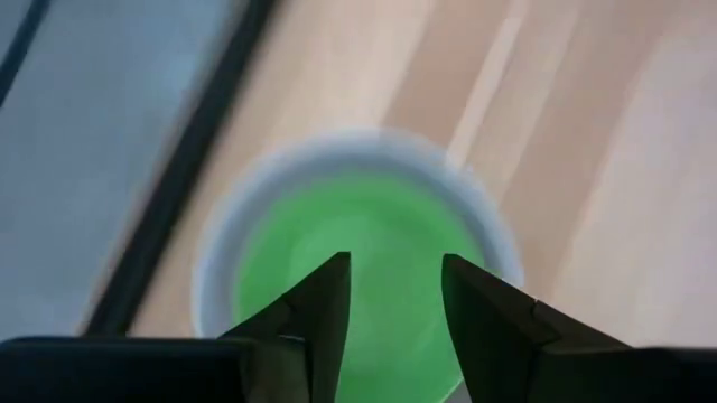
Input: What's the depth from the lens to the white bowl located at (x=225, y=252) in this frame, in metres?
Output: 0.23m
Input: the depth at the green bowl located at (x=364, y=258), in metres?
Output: 0.21m
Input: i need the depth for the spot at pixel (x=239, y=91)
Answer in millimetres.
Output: 243mm
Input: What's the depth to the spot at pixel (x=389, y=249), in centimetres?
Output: 21cm
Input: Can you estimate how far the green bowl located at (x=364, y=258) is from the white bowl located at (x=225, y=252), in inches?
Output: 3in
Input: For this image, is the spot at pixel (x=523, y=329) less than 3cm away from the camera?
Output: no
